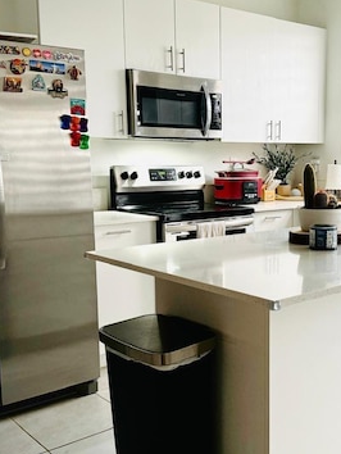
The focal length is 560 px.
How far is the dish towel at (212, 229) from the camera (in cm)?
368.6
